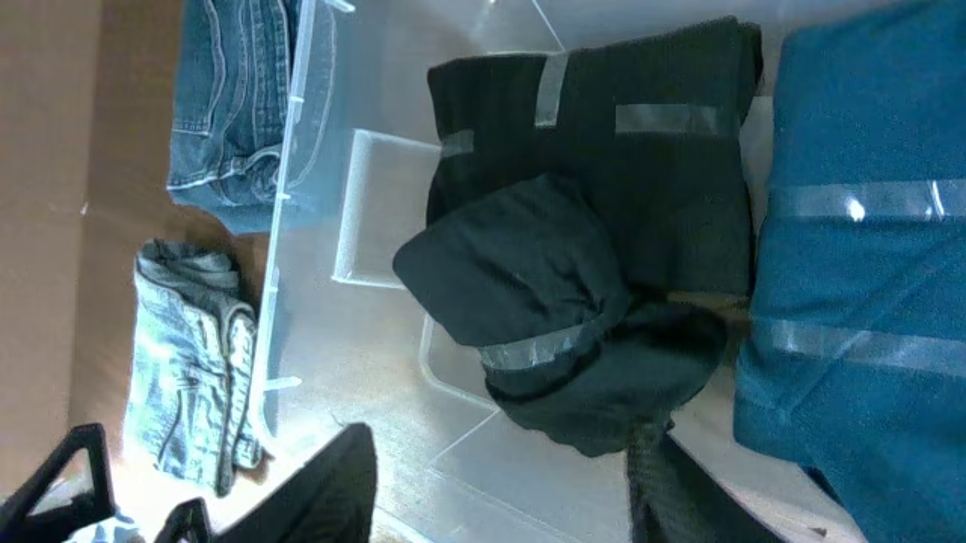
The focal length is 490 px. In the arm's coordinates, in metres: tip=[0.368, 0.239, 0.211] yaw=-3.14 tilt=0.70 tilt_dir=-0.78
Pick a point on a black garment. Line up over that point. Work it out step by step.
Black garment: at (658, 174)
Spot straight below the gripper: (655, 353)
Gap right in the image ≈ 0.003 m
Gap up in the image ≈ 0.086 m
Image right, in the arm's axes = (cos(yaw), sin(yaw)) = (cos(-3.14), sin(-3.14)) = (-1.000, -0.002)
Image up, in the arm's axes = (-sin(yaw), cos(yaw)) = (0.002, -1.000)
Move = gap right · image right + gap up · image up = 0.003 · (-1.000, -0.002) + 0.086 · (0.002, -1.000) = (-0.003, -0.086) m
Target = tip + move = (0.368, 0.239) + (-0.003, -0.086) = (0.365, 0.153) m
Length of the move = √((-0.003)² + (-0.086)²) = 0.086 m
Lined up already (within 0.02 m)? 0.086 ≥ 0.02, so no
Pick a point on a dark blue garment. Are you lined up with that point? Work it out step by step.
Dark blue garment: at (850, 401)
Spot straight below the gripper: (655, 353)
Gap right in the image ≈ 0.075 m
Gap up in the image ≈ -0.012 m
Image right, in the arm's axes = (cos(yaw), sin(yaw)) = (cos(-3.14), sin(-3.14)) = (-1.000, -0.002)
Image up, in the arm's axes = (-sin(yaw), cos(yaw)) = (0.002, -1.000)
Move = gap right · image right + gap up · image up = 0.075 · (-1.000, -0.002) + (-0.012) · (0.002, -1.000) = (-0.075, 0.012) m
Target = tip + move = (0.368, 0.239) + (-0.075, 0.012) = (0.293, 0.251) m
Length of the move = √((-0.075)² + 0.012²) = 0.076 m
Lined up (within 0.02 m)? 0.076 ≥ 0.02, so no
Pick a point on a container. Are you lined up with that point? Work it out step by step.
Container: at (359, 362)
Spot straight below the gripper: (655, 353)
Gap right in the image ≈ -0.179 m
Gap up in the image ≈ -0.017 m
Image right, in the arm's axes = (cos(yaw), sin(yaw)) = (cos(-3.14), sin(-3.14)) = (-1.000, -0.002)
Image up, in the arm's axes = (-sin(yaw), cos(yaw)) = (0.002, -1.000)
Move = gap right · image right + gap up · image up = -0.179 · (-1.000, -0.002) + (-0.017) · (0.002, -1.000) = (0.179, 0.017) m
Target = tip + move = (0.368, 0.239) + (0.179, 0.017) = (0.547, 0.256) m
Length of the move = √(0.179² + 0.017²) = 0.180 m
Lined up (within 0.02 m)? 0.180 ≥ 0.02, so no
